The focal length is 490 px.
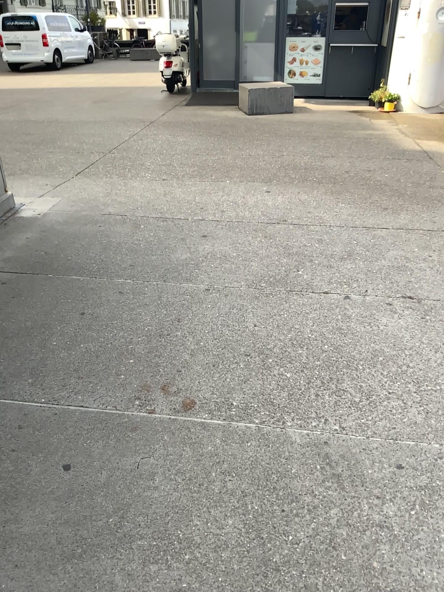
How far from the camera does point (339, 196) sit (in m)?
4.61

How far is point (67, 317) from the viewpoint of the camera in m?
2.73

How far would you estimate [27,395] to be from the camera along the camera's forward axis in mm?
2137

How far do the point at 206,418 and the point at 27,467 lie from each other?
0.69 meters

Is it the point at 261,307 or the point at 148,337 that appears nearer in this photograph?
the point at 148,337

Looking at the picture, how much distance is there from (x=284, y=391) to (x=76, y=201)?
314 cm

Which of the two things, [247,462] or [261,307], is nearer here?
[247,462]

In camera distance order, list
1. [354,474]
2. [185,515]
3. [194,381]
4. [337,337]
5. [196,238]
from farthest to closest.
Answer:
[196,238] → [337,337] → [194,381] → [354,474] → [185,515]

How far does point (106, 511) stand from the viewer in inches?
63.5

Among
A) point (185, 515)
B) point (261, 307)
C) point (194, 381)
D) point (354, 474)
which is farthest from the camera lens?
point (261, 307)

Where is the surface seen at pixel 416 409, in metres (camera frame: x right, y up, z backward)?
(0.81, -0.50, -2.04)

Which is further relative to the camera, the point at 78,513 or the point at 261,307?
the point at 261,307

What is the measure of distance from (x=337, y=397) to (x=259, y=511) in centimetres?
68

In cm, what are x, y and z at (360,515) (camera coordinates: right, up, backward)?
(45, -73, -159)

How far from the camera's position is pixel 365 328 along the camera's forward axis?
2588 mm

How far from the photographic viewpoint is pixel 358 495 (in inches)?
65.5

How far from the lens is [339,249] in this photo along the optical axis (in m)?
3.53

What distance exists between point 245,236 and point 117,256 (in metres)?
0.98

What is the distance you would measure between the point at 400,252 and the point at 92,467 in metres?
2.59

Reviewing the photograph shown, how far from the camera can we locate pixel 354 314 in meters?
2.72

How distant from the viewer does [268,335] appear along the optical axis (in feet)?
8.34

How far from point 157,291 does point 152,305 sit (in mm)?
170

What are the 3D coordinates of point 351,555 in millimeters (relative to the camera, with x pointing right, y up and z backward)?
(392, -797, -1477)
